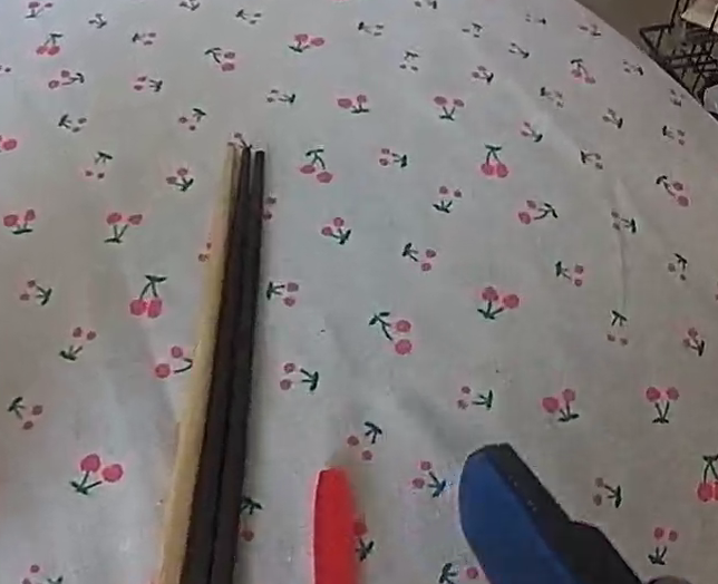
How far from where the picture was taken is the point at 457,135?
11.40 inches

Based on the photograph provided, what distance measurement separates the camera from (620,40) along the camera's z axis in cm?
33.9

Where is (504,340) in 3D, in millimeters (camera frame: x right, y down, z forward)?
(53, 17, 242)

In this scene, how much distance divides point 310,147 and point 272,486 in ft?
0.46

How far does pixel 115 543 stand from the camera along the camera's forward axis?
19.0 centimetres

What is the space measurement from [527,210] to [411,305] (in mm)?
68

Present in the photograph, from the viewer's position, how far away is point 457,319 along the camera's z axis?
244mm

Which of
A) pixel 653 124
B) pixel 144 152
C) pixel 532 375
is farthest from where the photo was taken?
pixel 653 124

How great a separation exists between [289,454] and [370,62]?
18.5 centimetres

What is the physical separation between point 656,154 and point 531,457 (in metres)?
0.16

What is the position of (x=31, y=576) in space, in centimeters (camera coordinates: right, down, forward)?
(-9.5, 9.0, 18.0)

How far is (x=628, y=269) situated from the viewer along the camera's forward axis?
263 millimetres

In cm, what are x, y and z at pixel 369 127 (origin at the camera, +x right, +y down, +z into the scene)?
(0.6, -6.9, 28.7)

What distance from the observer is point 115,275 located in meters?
0.24

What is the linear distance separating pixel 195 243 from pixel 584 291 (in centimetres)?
15.0

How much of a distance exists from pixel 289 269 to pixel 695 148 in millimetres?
206

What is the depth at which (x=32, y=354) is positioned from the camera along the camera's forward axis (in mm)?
217

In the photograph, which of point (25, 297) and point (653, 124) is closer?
point (25, 297)

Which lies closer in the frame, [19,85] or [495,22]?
[19,85]

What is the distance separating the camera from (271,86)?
0.29 m

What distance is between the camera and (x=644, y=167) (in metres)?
0.29

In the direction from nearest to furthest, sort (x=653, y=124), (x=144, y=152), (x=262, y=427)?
(x=262, y=427) → (x=144, y=152) → (x=653, y=124)
